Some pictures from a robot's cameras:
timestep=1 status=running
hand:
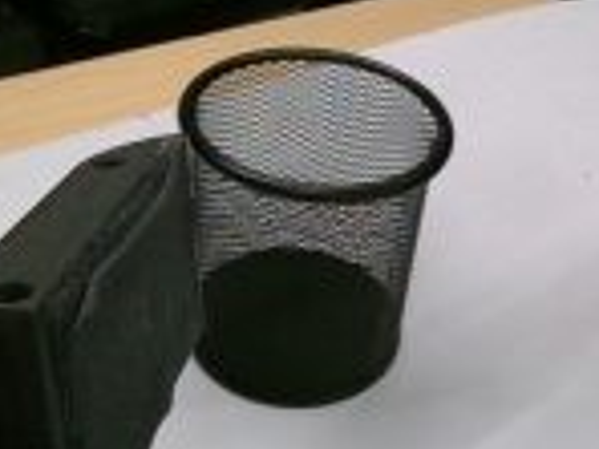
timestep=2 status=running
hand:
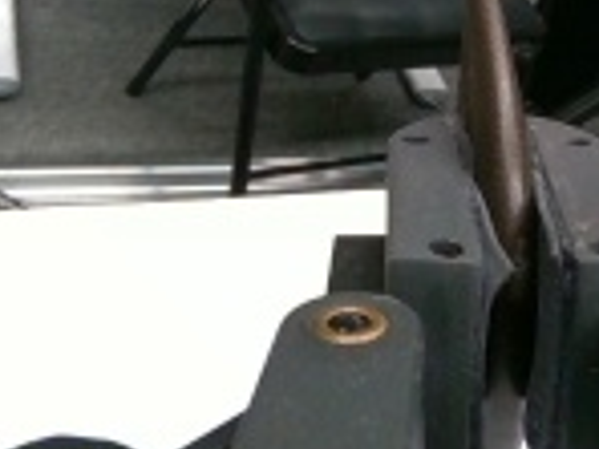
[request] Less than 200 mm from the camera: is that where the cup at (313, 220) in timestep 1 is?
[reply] Nope.
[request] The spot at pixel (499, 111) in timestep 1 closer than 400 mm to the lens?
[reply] Nope.
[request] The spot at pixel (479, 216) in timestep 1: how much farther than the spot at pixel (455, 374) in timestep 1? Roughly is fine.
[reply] Roughly 82 mm farther from the camera.
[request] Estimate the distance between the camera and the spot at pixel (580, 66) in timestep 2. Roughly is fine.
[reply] 1494 mm.
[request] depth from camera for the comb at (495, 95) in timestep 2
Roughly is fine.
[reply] It's about 97 mm away.
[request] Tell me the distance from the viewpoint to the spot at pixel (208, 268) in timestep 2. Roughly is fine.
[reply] Depth: 442 mm.
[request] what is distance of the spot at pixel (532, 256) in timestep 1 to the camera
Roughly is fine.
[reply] Depth: 396 mm.
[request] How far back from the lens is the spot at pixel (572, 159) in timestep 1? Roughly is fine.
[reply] Roughly 464 mm from the viewpoint.
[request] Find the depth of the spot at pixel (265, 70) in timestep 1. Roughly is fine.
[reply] Somewhere near 319 mm.
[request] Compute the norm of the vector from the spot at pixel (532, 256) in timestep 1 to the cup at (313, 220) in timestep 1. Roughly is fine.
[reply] My estimate is 165 mm.
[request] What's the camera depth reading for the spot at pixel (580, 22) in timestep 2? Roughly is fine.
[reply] Roughly 1439 mm.
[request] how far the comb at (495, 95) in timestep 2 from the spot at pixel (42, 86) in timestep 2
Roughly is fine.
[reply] 1414 mm or so.
